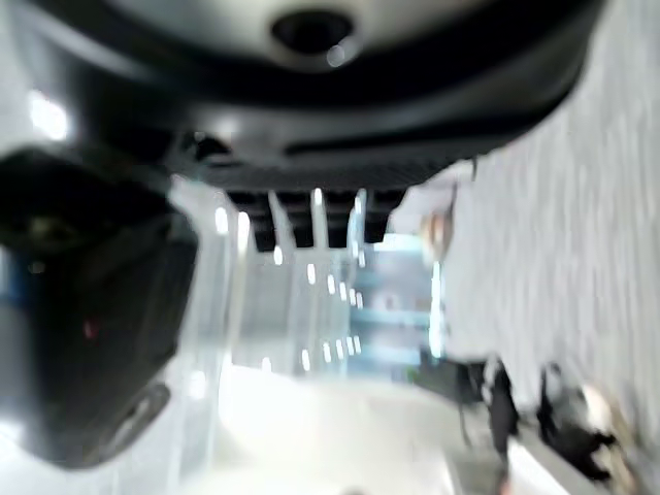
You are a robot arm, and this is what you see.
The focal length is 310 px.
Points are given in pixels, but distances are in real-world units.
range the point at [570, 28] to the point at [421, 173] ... 30mm
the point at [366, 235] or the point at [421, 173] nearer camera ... The point at [421, 173]
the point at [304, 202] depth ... 134mm
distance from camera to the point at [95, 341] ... 67mm
